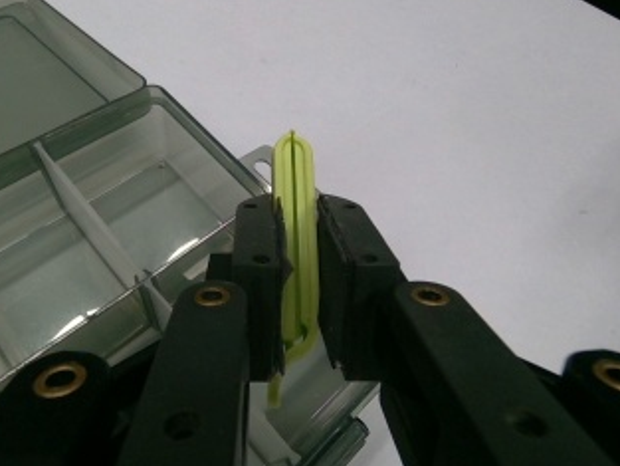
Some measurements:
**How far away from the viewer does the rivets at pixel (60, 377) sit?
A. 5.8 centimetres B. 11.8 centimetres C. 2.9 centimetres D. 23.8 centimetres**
A

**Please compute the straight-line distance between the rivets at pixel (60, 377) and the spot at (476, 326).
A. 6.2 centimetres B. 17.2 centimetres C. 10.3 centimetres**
A

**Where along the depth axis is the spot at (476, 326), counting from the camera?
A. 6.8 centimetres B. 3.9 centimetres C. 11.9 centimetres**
A

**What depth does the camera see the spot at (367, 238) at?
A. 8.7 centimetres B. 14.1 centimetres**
A

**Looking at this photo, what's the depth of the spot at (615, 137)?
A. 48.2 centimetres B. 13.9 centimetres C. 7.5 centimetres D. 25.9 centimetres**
D

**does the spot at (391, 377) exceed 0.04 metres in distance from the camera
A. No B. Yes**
B

